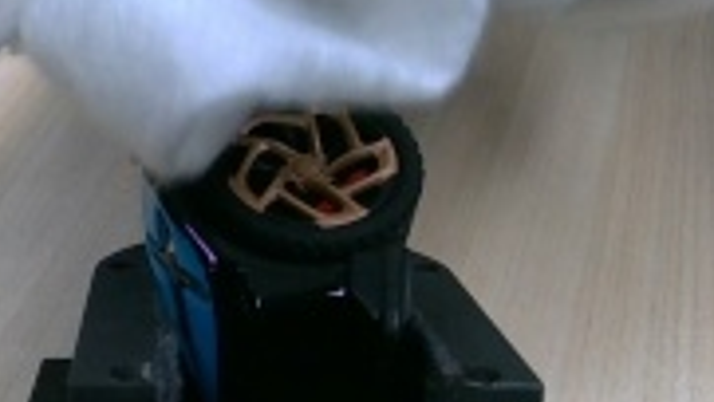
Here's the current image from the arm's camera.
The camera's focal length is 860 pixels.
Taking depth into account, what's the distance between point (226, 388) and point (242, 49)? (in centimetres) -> 3.1 cm
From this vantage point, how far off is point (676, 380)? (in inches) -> 6.0 in
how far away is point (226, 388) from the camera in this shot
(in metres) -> 0.078 m
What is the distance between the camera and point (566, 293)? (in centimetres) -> 16.1 cm
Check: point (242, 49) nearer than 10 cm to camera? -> yep
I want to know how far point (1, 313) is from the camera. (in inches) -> 5.5 in
